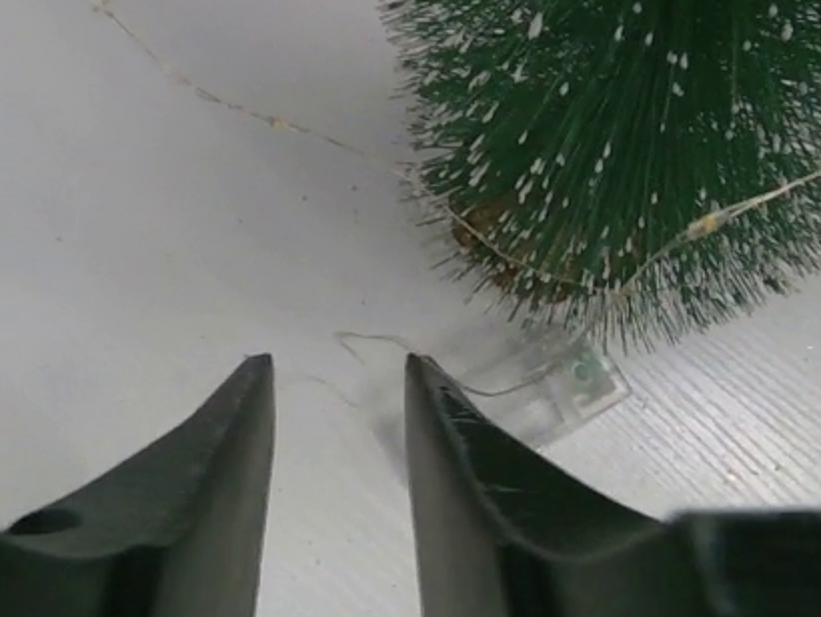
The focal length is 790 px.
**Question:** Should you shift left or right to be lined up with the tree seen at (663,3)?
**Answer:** right

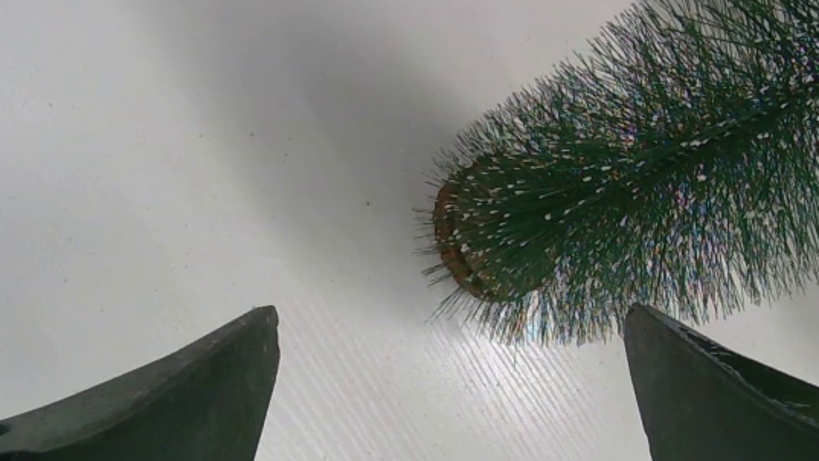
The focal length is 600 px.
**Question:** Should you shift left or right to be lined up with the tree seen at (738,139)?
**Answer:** right

